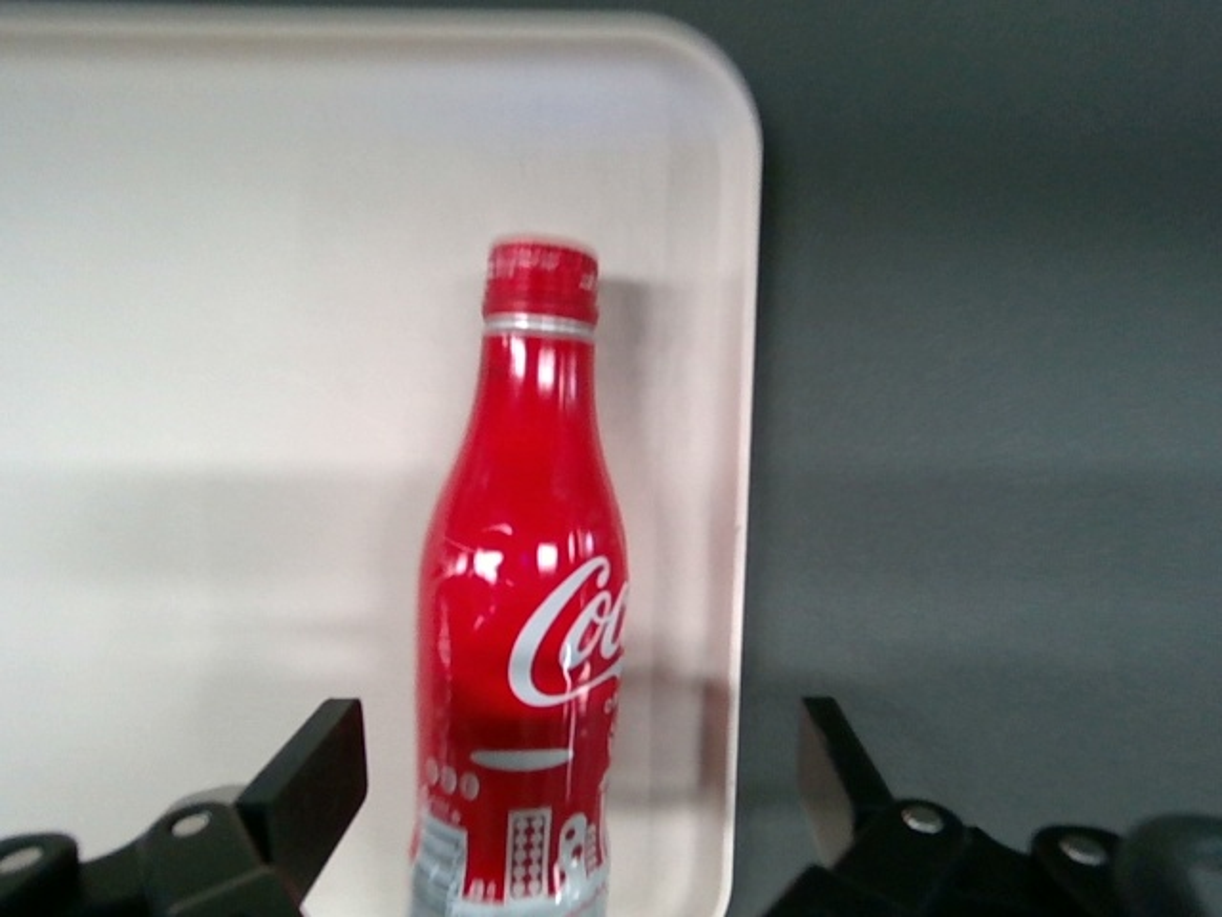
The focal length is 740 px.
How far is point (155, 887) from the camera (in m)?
0.084
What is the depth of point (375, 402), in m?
0.228
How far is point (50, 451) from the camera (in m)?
0.231
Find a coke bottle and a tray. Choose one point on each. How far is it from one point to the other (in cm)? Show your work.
Coke bottle: at (524, 572), depth ≈ 16.6 cm
Tray: at (325, 132), depth ≈ 22.3 cm
Offset across the image ≈ 14.3 cm
Depth offset = 22.3 - 16.6 = 5.7 cm
Straight-line distance = √(offset across the image² + depth offset²) = √(14.3² + 5.7²) = 15.4 cm
